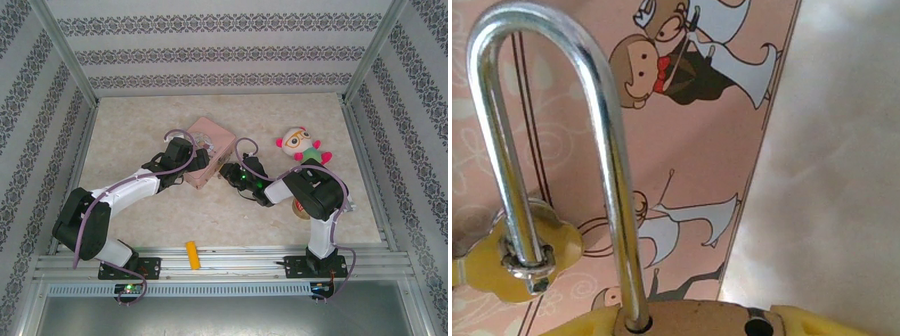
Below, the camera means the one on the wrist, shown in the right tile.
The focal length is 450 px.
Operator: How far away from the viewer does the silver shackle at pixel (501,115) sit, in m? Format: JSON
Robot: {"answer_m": 0.084}
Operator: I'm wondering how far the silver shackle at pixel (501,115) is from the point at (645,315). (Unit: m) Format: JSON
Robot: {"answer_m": 0.046}
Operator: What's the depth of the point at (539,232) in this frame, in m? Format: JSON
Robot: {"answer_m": 0.106}
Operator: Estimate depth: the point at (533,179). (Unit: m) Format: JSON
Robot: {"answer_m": 0.104}
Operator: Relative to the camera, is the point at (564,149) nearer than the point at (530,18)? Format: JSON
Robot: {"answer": false}
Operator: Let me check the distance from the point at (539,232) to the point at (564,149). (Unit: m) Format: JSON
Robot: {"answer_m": 0.021}
